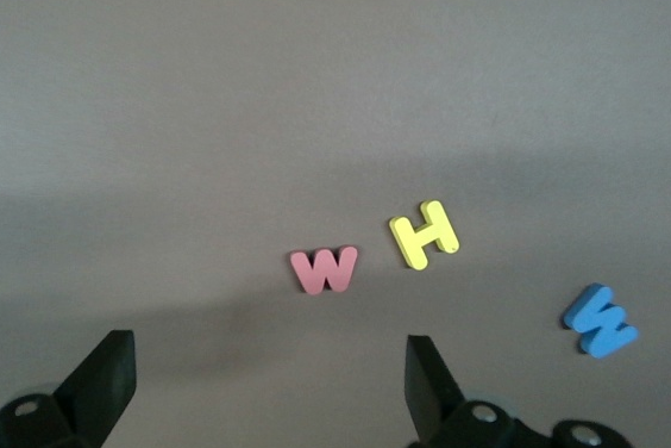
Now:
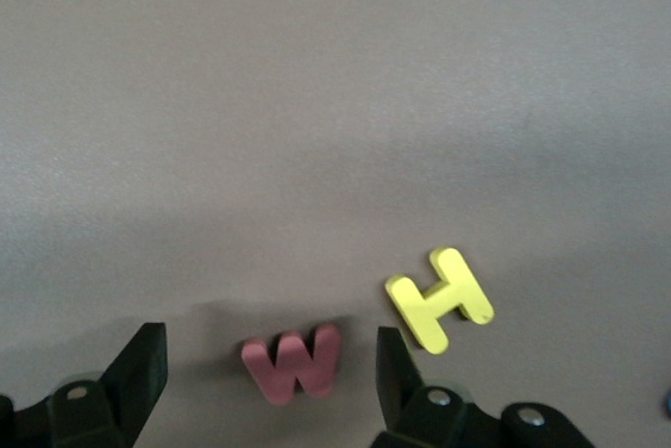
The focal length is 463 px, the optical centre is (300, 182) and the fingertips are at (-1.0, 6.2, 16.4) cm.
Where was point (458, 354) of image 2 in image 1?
[433, 272]
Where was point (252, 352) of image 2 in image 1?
[298, 257]
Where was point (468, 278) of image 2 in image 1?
[444, 221]
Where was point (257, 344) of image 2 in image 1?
[302, 252]
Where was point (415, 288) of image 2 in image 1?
[410, 225]
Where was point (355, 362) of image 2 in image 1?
[364, 273]
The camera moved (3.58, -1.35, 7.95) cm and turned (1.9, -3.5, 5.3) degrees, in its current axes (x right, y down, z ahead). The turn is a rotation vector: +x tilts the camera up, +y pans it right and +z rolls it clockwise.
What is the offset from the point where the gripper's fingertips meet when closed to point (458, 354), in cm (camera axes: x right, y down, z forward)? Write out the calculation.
Same point in image 1: (433, 272)
Lens distortion: small
Without the rotation = (433, 272) rotated by (-1.9, 3.5, -5.3) degrees = (474, 276)
Disparity in y = 276 - 354 = -78 px
Pixels from centre = 276 - 182 = 94 px
Depth = (focal length · move down - pixels from centre · move ahead) / disparity = (463 · (-1.35) - 94 · 7.95) / (-78) = (-625.05 - 747.3) / (-78) = -1372.35 / (-78) = 17.6 cm
Right of the camera = (x - centre x) · depth / focal length = (458 - 300) · 17.6 / 463 = 6.0 cm
Down from the camera = (y - centre y) · depth / focal length = (354 - 182) · 17.6 / 463 = 6.5 cm
Offset = (right, down, depth) - fingertips = (6.0, 6.5, 17.6) - (-1.0, 6.2, 16.4) = (7.0, 0.3, 1.2) cm
Between the fingers? no
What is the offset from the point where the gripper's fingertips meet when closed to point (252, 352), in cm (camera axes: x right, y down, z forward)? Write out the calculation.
Same point in image 1: (298, 257)
Lens distortion: small
Without the rotation = (298, 257) rotated by (-1.9, 3.5, -5.3) degrees = (334, 272)
Disparity in x = 334 - 252 = 82 px
Pixels from centre = 334 - 300 = 34 px
Depth = (focal length · move right - pixels from centre · move ahead) / disparity = (463 · 3.58 - 34 · 7.95) / 82 = (1657.54 - 270.3) / 82 = 1387.24 / 82 = 16.9 cm
Right of the camera = (x - centre x) · depth / focal length = (252 - 300) · 16.9 / 463 = -1.8 cm
Down from the camera = (y - centre y) · depth / focal length = (352 - 182) · 16.9 / 463 = 6.2 cm
Offset = (right, down, depth) - fingertips = (-1.8, 6.2, 16.9) - (-1.0, 6.2, 16.4) = (-0.8, 0.0, 0.5) cm
Between the fingers? maybe
